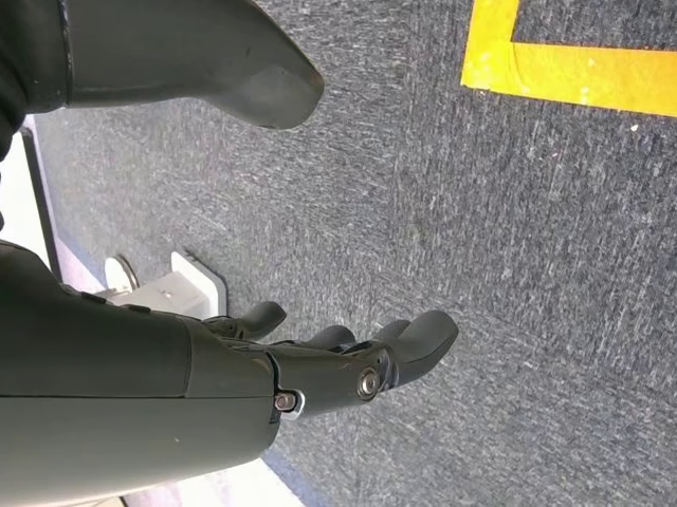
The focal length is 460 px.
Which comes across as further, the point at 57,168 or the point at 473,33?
the point at 57,168

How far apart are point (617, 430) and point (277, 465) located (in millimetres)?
1066

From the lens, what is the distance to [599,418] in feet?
2.131

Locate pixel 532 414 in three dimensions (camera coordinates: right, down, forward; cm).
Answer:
(30.8, 25.6, 72.5)

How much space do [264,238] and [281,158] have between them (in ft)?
0.737

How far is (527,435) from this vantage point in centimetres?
74.1

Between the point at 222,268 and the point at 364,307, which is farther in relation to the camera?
the point at 222,268

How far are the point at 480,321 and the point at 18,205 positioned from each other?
2.883 m

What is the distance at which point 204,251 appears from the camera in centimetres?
140.7

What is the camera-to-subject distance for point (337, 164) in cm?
89.4

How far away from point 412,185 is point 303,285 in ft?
1.351

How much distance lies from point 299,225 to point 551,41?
0.611m

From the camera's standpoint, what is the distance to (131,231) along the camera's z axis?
6.022 ft

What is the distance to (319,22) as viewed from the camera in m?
0.833

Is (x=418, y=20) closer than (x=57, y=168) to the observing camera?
Yes

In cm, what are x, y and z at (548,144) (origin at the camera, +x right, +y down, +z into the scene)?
(27.5, -14.4, 60.5)

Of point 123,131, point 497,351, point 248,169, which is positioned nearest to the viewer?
point 497,351

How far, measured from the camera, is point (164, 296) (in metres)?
1.396

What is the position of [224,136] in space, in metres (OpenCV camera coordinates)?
(-0.291, -0.299, 1.159)

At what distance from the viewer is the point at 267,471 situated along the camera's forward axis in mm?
1453

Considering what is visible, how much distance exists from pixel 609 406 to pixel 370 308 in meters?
0.440

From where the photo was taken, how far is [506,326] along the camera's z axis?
718 millimetres

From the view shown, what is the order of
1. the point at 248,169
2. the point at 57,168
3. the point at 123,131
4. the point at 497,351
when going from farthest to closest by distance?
the point at 57,168, the point at 123,131, the point at 248,169, the point at 497,351
